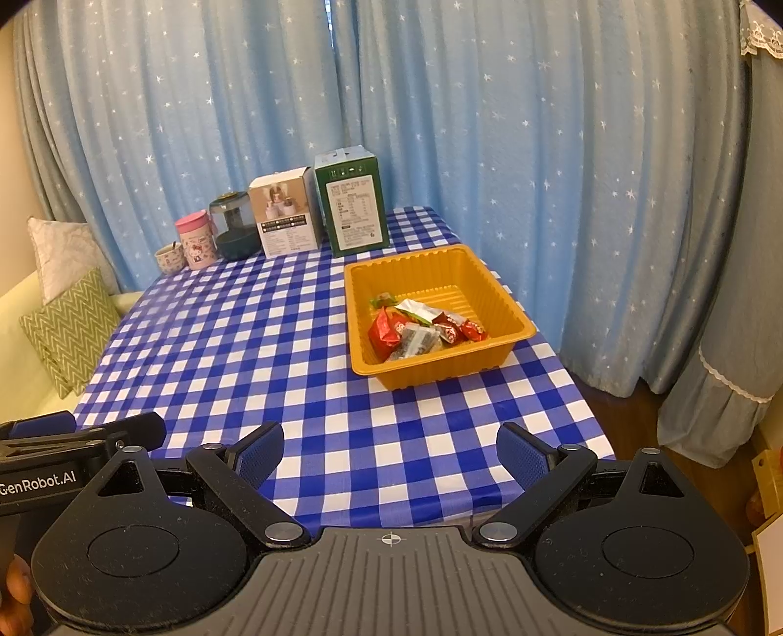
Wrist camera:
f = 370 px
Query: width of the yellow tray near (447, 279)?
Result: 21.8 centimeters.
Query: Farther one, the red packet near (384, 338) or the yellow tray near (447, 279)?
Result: The yellow tray.
